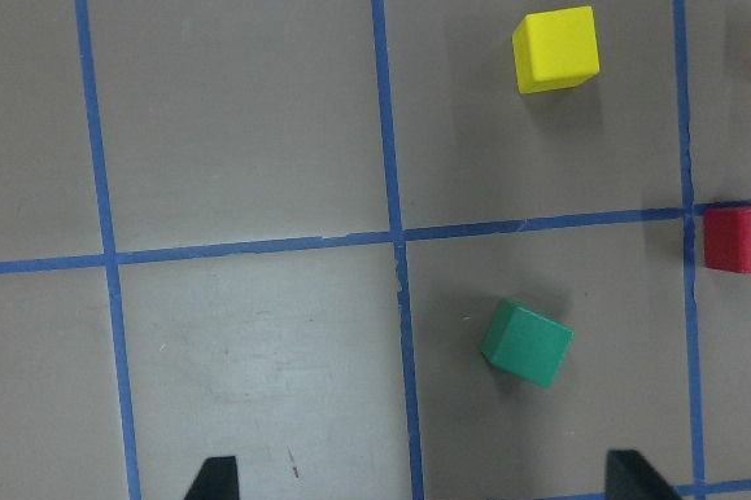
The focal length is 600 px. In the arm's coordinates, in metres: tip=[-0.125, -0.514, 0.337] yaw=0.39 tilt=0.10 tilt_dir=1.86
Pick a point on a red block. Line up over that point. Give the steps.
Red block: pixel (743, 236)
Where the gripper would land: (385, 313)
Error right in the image ≈ 0.268 m
Error up in the image ≈ 0.060 m
Image right, in the arm's axes = (cos(yaw), sin(yaw)) = (cos(0.39), sin(0.39)) = (0.925, 0.380)
Image up, in the arm's axes = (-sin(yaw), cos(yaw)) = (-0.380, 0.925)
Move = error right * image right + error up * image up = 0.268 * (0.925, 0.380) + 0.060 * (-0.380, 0.925) = (0.225, 0.157) m
New position = tip + move = (-0.125, -0.514) + (0.225, 0.157) = (0.100, -0.357) m
Distance to move = sqrt(0.225^2 + 0.157^2) = 0.274 m
Lined up to begin with (within 0.02 m)? 0.274 >= 0.02, so no
